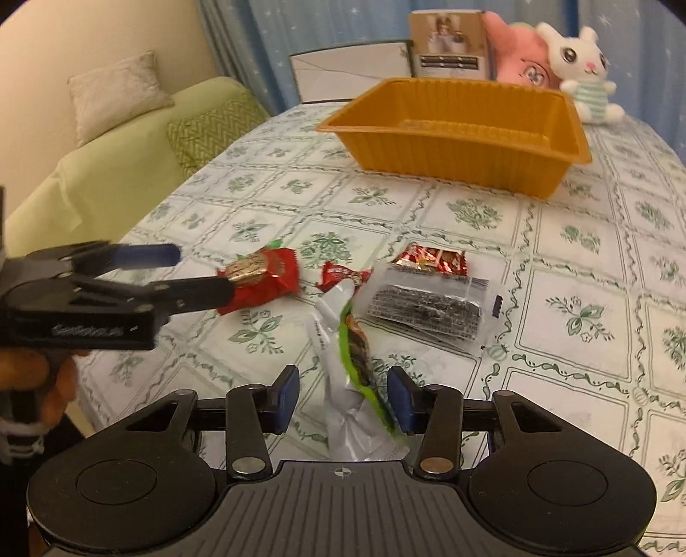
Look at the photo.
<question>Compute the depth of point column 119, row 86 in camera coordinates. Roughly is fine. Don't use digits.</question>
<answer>Eighty-nine centimetres</answer>
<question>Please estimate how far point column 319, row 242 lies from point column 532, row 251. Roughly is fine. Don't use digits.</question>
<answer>Eighteen centimetres</answer>
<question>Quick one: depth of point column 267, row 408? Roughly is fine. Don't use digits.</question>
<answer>Nine centimetres</answer>
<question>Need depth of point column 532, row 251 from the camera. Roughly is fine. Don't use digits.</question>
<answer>Twenty-one centimetres</answer>
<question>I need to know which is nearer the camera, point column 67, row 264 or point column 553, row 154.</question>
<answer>Point column 67, row 264</answer>
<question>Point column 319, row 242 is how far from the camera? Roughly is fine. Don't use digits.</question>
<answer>Twenty-seven centimetres</answer>
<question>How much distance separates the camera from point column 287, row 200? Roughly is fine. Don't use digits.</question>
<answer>Thirty-four centimetres</answer>
